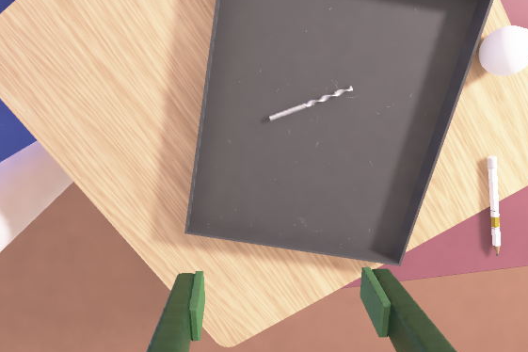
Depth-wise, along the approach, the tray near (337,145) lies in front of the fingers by 10.7 inches.
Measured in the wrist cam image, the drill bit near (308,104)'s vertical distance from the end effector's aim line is 0.3 inches up.
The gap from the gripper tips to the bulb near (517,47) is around 12.2 inches.
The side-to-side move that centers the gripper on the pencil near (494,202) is 8.8 inches to the right.
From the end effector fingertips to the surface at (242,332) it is 14.5 inches.
